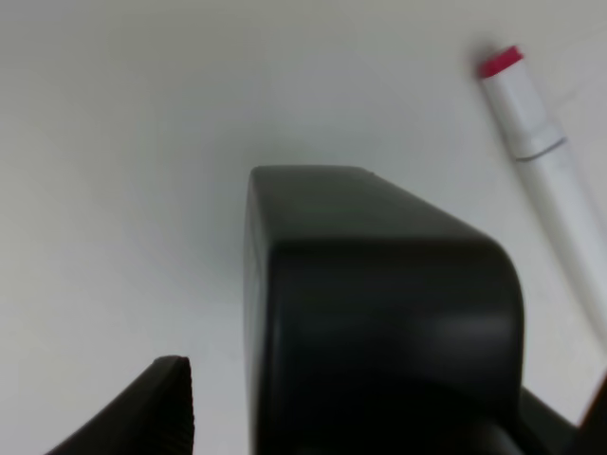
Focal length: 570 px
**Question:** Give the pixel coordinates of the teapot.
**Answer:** I can't find the teapot in this picture.

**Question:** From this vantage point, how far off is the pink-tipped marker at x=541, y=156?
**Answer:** From the lens, the pink-tipped marker at x=541, y=156 is about 0.205 m away.

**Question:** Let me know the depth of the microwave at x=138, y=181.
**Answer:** I can't answer that: there isn't a microwave in the photo.

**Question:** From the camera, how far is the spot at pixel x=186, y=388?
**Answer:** From where the picture was taken, the spot at pixel x=186, y=388 is about 0.115 m away.

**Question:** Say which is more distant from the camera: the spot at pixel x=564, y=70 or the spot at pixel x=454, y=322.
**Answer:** Comparing the spot at pixel x=564, y=70 with the spot at pixel x=454, y=322, the object at greater depth is the spot at pixel x=564, y=70.

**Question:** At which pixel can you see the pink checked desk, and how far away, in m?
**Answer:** I can't spot any pink checked desk.

